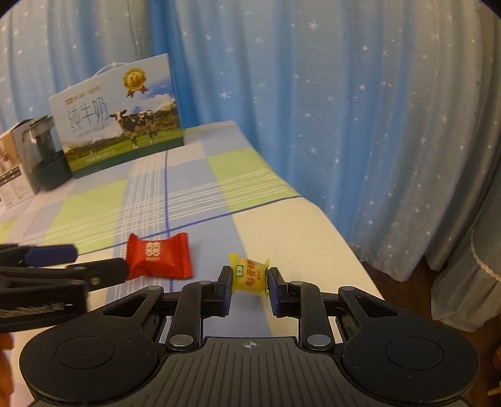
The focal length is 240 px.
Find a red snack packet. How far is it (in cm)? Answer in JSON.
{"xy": [166, 257], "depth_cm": 20.6}
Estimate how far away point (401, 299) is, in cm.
91.7
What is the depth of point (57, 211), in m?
0.32
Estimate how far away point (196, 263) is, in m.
0.22
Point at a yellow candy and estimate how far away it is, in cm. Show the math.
Location: (249, 274)
Edges: (247, 292), (249, 259)
Apparent size = √((249 - 247)² + (292 - 259)²) = 33 px
Physical size ≈ 2.1 cm
Distance from the camera = focal length × physical size / apparent size = 240 × 2.1 / 33 = 15.3 cm
